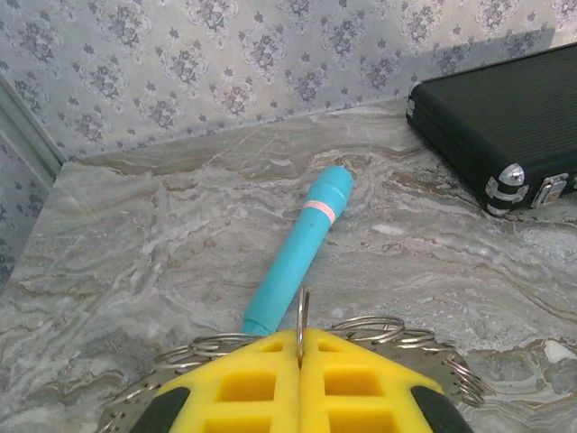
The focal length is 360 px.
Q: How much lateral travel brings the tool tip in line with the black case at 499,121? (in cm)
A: right by 22.4 cm
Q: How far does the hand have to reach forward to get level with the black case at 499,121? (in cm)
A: about 32.9 cm
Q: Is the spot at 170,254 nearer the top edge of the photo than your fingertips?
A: yes
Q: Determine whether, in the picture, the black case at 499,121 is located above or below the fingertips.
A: above
